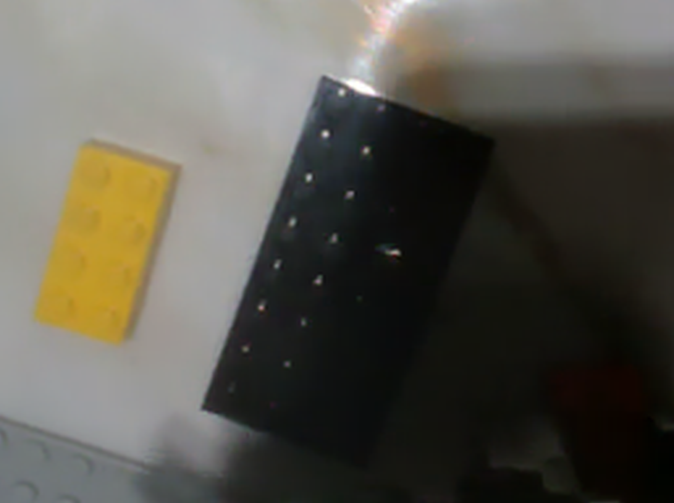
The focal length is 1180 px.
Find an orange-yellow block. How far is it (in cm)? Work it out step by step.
Position in the image: (121, 184)
Endpoints: (77, 330), (130, 154)
Apparent size = √((130 − 77)² + (330 − 154)²) = 184 px
Real size ≈ 3.7 cm
Depth = focal length × real size ÷ apparent size = 1180 × 3.7 ÷ 184 = 23.7 cm
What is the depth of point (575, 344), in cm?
23.8
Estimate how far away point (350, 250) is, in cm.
22.8
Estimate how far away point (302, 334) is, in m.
0.231
